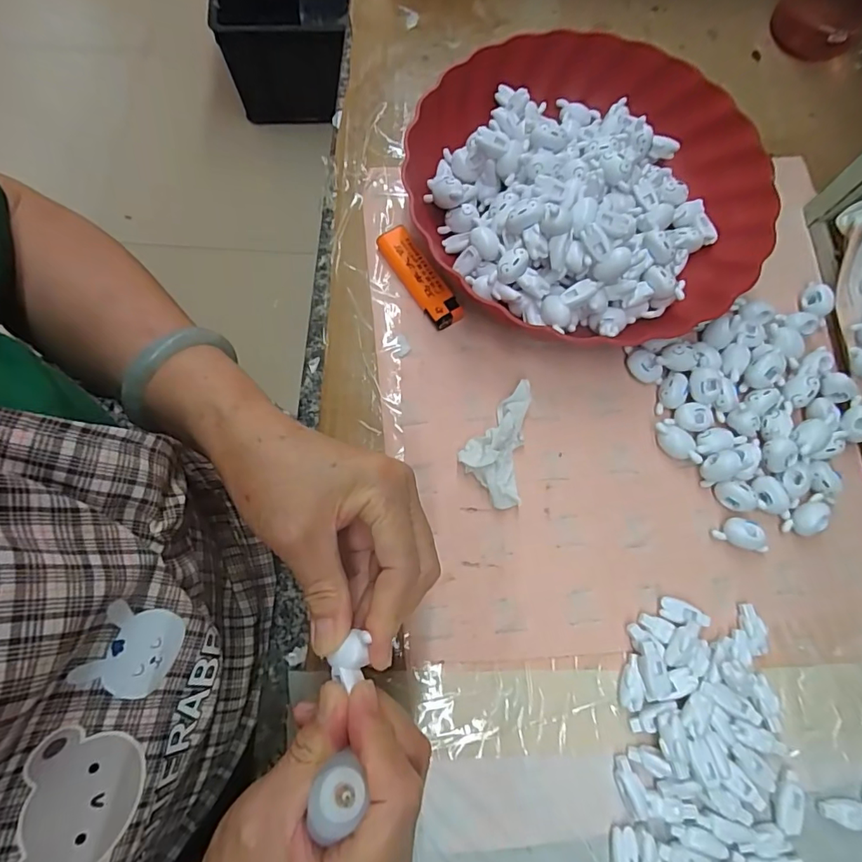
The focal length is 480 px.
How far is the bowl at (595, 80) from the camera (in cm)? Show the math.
Opposite edges: (404, 188), (776, 188)
Physical span ≈ 25.9 cm
Span in pixels = 776 − 404 = 372 px
Depth = focal length × physical span / span in pixels = 480 × 25.9 / 372 = 33.4 cm
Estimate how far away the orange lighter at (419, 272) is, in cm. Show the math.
Opposite edges: (385, 232), (452, 324)
Physical span ≈ 8.0 cm
Span in pixels = √((452 − 385)² + (324 − 232)²) = 114 px
Depth = focal length × physical span / span in pixels = 480 × 8.0 / 114 = 33.7 cm
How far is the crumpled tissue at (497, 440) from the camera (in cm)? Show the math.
Opposite edges: (521, 379), (506, 510)
Physical span ≈ 8.3 cm
Span in pixels = √((521 − 506)² + (510 − 379)²) = 132 px
Depth = focal length × physical span / span in pixels = 480 × 8.3 / 132 = 30.2 cm
